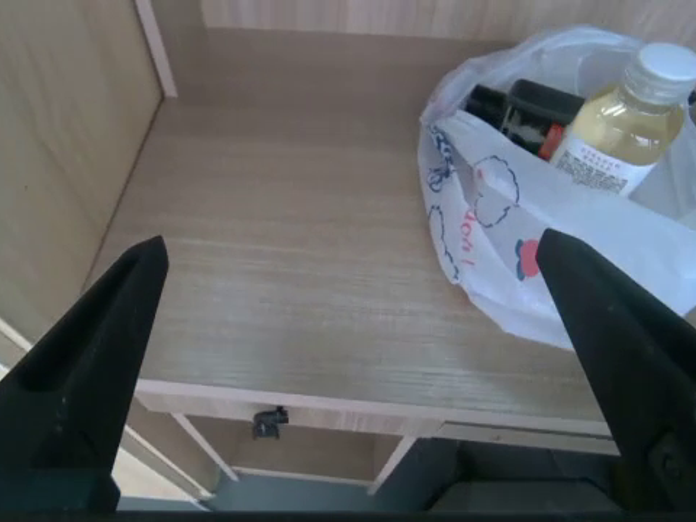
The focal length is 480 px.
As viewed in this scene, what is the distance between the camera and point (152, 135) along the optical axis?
490 millimetres

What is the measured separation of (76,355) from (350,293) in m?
0.319

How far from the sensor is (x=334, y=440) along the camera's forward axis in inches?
36.08

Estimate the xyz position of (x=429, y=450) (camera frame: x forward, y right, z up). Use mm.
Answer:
(1014, 171, -398)

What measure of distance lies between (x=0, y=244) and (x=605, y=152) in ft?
1.307

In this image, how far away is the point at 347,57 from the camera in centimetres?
59.4

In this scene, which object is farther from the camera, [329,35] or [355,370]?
[329,35]

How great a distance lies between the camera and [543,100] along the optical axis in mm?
466

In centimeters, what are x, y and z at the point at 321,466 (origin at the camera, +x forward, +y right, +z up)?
(88.4, -5.0, -38.4)

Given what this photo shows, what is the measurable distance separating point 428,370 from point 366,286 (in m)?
0.086

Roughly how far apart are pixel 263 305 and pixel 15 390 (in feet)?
1.033

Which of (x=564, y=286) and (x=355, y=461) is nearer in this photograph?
(x=564, y=286)

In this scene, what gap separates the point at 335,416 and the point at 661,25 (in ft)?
1.971

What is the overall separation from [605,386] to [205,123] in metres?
0.482

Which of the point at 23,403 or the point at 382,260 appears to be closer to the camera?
the point at 23,403

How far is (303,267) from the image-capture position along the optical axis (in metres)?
0.413

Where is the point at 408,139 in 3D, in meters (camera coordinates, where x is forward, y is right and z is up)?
(0.516, 0.063, 0.127)

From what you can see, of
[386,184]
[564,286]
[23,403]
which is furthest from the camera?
[386,184]

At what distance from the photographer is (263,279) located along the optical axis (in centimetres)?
40.3

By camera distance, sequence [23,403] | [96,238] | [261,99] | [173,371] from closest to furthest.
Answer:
[23,403] < [173,371] < [96,238] < [261,99]

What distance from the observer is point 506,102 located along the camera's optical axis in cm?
47.2

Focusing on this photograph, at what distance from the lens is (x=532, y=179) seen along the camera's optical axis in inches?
13.39

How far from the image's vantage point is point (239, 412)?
0.435 metres
